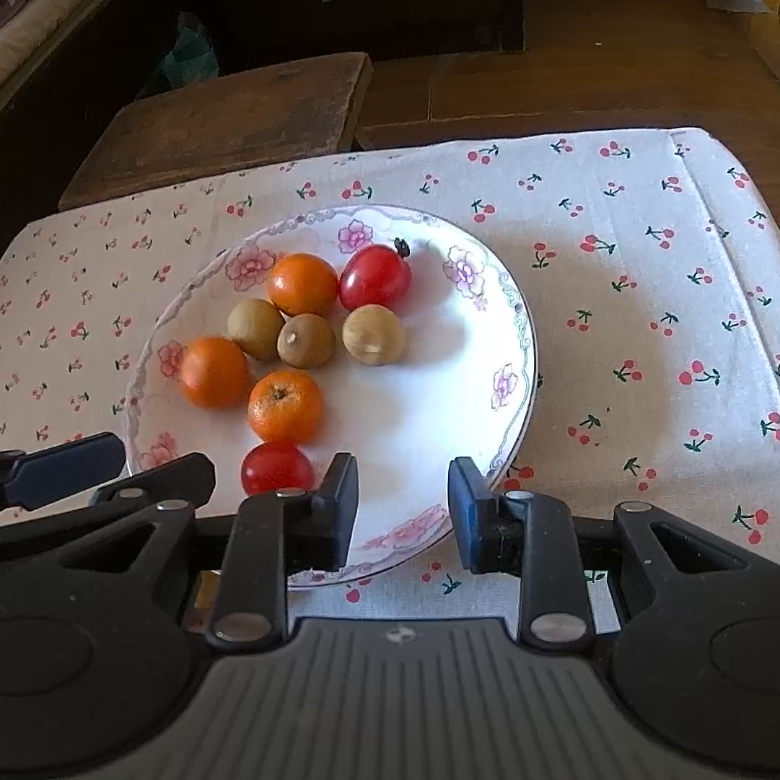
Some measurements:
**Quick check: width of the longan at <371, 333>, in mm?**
Somewhere near 28 mm.

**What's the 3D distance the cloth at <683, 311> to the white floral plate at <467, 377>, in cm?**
Around 11.0 cm, point to point.

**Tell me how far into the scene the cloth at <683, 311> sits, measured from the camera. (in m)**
It's 0.231 m away.

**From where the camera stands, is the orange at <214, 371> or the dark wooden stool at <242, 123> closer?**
Looks like the orange.

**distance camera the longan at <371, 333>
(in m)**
I'd estimate 0.231 m.

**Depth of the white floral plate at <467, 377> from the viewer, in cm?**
I'd say 22.8 cm.

